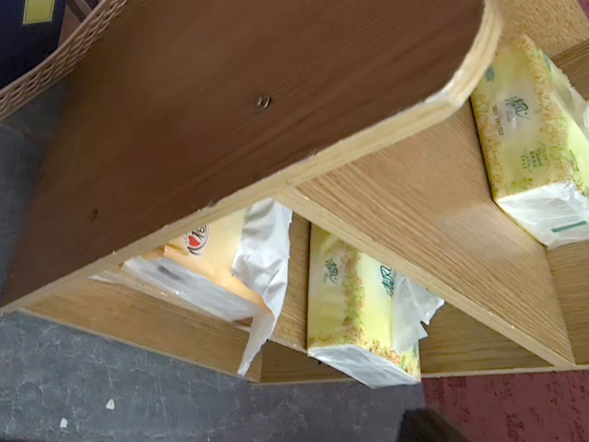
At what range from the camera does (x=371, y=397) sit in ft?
2.496

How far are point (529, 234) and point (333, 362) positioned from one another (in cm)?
17.6

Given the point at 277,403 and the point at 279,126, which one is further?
the point at 277,403

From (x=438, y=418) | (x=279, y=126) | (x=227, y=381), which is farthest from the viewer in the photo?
(x=227, y=381)

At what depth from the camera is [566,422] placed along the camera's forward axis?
81.6 cm

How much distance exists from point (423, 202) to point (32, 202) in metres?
0.336

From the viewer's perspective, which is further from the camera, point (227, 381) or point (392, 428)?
point (392, 428)

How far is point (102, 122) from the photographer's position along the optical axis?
326mm

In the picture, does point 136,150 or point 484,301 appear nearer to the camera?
point 136,150

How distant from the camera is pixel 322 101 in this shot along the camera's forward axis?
167mm

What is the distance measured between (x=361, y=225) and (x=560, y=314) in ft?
0.827

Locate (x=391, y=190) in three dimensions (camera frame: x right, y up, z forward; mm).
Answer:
(45, 15, 246)

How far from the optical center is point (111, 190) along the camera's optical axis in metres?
0.271

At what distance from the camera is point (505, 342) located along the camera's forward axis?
0.416 meters

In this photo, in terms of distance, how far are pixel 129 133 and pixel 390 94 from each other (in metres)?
0.192

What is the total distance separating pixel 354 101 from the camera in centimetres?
15.6

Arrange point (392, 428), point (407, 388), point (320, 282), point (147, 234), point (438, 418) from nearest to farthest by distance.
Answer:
point (438, 418) → point (147, 234) → point (320, 282) → point (392, 428) → point (407, 388)

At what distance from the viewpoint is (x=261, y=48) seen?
0.206 m

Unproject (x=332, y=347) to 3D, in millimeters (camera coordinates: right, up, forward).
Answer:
(25, -89, 378)

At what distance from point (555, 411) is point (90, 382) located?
71.4cm

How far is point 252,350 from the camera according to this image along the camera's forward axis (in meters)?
0.306

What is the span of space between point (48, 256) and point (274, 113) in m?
0.223

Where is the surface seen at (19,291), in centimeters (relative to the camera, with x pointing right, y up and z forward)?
(-21.8, -5.4, 32.8)
